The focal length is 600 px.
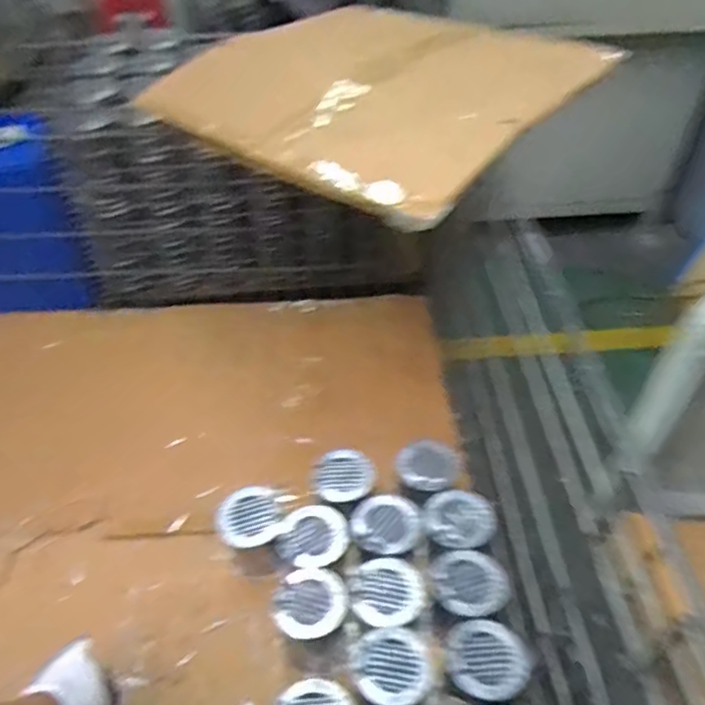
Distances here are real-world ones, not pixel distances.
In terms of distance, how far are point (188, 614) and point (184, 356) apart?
56.4 centimetres

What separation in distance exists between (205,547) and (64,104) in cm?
132.0

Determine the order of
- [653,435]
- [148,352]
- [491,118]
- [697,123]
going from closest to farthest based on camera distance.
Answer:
[653,435] < [491,118] < [148,352] < [697,123]

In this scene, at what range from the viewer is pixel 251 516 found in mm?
833

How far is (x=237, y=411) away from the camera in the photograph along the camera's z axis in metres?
1.148

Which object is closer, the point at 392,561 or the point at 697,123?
the point at 392,561

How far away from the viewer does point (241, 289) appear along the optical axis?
1.781 metres

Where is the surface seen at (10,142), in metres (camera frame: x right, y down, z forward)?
(-0.908, -0.557, 1.602)

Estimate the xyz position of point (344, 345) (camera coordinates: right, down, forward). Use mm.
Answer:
(-16, -14, 1260)

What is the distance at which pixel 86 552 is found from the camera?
91.9 cm

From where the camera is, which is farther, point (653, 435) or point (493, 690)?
point (493, 690)

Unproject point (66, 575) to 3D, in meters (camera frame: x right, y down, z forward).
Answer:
(-0.421, 0.329, 0.890)

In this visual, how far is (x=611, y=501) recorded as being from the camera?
0.461m

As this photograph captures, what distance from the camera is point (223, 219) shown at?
1.628 meters

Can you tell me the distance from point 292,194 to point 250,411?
684 mm

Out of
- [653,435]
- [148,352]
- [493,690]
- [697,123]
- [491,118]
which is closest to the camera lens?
[653,435]

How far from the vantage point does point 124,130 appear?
4.737 feet

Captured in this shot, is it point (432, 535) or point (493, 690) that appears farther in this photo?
point (432, 535)

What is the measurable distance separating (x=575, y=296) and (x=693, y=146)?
61.9cm

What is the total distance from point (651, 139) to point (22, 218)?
6.152ft

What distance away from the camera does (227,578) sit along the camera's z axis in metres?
0.878

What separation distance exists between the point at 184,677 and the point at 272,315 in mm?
742

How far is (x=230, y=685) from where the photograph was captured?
785 mm
